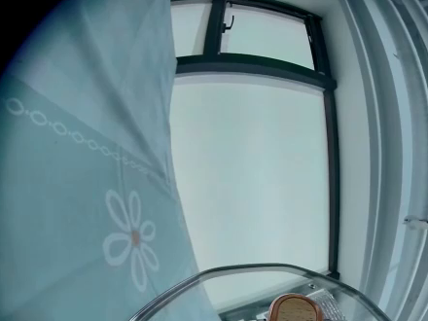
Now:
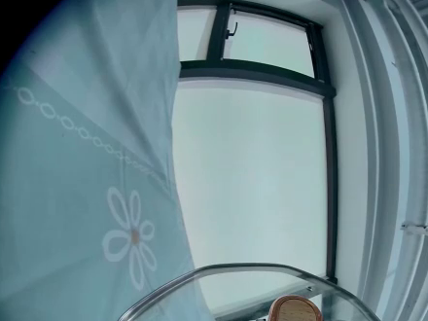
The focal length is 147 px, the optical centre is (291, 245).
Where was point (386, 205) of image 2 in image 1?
[389, 200]
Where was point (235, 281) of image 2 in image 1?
[238, 277]
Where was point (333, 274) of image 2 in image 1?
[335, 269]
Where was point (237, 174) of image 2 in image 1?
[238, 170]
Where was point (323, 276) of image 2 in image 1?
[325, 271]
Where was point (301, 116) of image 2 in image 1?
[301, 110]
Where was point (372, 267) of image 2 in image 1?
[374, 262]
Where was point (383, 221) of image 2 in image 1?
[386, 216]
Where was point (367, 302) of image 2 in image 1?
[370, 297]
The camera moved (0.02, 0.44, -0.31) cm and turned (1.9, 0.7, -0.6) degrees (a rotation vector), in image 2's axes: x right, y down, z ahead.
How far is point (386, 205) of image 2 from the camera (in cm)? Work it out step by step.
Match in image 1: (389, 200)
Lens distortion: too large to triangulate
Depth ≈ 100.8 cm
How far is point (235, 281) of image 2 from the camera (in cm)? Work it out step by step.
Match in image 1: (238, 277)
Lens distortion: small
With the camera's turn undone = (238, 277) rotated by (-1.9, -0.7, 0.6) degrees = (235, 282)
Shift in y = 282 − 281 = 1 px, too small to triangulate
Depth ≈ 99.9 cm
